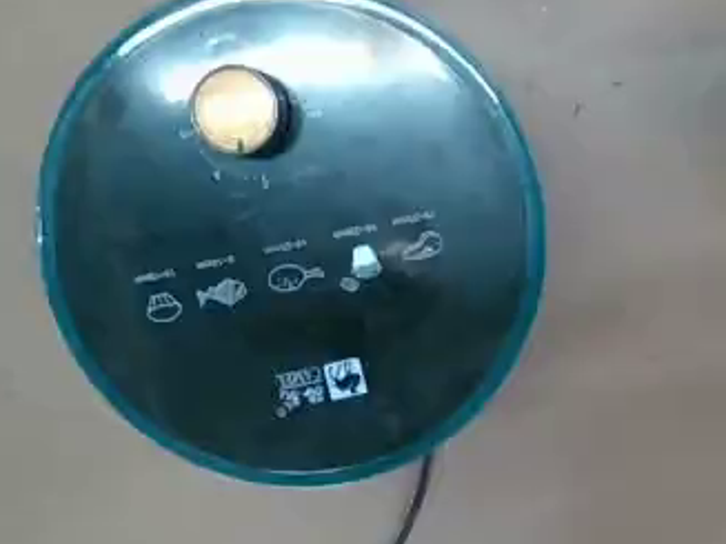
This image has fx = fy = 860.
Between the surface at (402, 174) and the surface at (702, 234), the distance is 13 inches.
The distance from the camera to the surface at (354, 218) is 14 inches.
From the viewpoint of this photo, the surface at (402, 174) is 14 inches away.
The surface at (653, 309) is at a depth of 23 inches.
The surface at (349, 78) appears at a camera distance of 14 inches.
